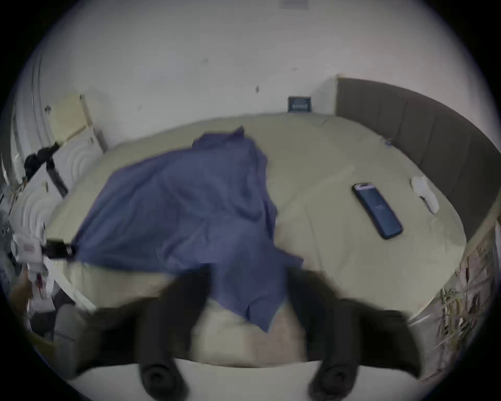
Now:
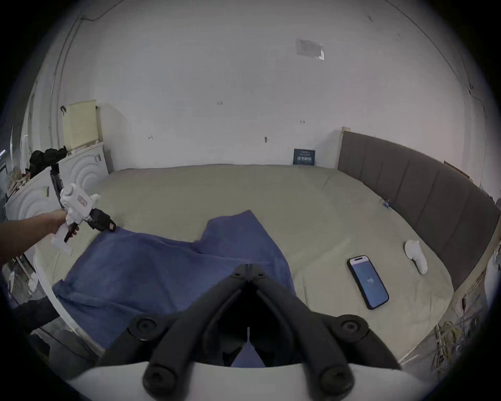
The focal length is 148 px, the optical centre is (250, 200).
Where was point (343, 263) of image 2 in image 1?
[348, 188]
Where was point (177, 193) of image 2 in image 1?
[169, 148]
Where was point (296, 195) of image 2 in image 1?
[292, 133]
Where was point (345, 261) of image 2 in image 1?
[350, 187]
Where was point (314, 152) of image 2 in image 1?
[310, 99]
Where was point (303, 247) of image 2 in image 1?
[301, 173]
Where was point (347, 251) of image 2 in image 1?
[351, 178]
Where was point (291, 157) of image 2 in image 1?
[285, 105]
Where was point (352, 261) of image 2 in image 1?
[357, 187]
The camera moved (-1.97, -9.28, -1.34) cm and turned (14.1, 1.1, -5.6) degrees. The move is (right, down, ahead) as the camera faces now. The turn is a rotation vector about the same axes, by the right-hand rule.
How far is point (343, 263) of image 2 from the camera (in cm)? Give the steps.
Same point in image 1: (348, 188)
Lens distortion: too large to triangulate
Depth by eye ~ 31.0 cm
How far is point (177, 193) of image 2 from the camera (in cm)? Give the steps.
Same point in image 1: (169, 148)
Lens distortion: too large to triangulate
Depth by eye ~ 64.4 cm
